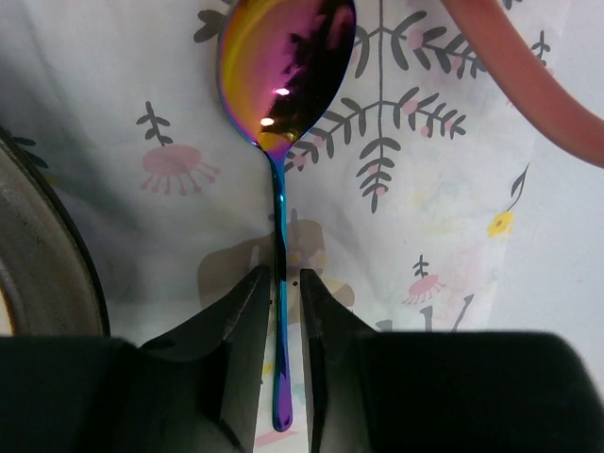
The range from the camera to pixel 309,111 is 114 mm.
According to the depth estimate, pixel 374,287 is 172 mm from the camera.
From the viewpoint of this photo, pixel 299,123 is 115 mm away.
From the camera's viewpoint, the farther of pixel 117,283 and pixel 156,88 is pixel 117,283.
